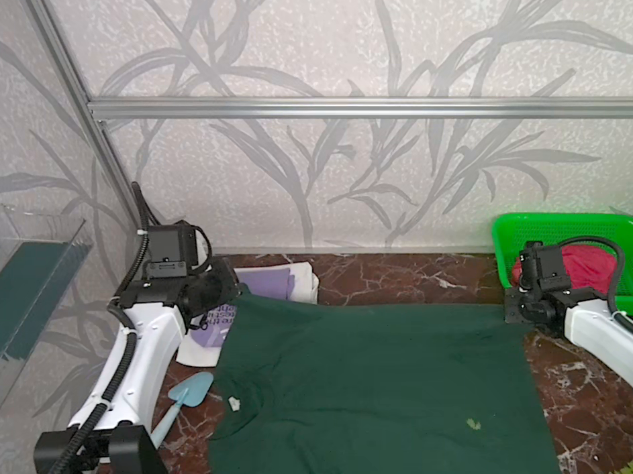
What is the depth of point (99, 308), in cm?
105.3
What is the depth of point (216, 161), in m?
1.08
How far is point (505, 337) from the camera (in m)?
1.05
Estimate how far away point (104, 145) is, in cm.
101.4
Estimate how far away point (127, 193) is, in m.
1.10
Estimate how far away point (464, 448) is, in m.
0.91
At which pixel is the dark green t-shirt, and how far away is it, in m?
(317, 462), 0.891 m
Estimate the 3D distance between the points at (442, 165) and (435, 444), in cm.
59.9
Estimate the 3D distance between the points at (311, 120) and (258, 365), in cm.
51.5
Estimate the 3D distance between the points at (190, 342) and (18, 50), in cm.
58.1
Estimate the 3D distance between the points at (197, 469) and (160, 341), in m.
0.43
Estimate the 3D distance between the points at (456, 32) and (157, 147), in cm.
65.3
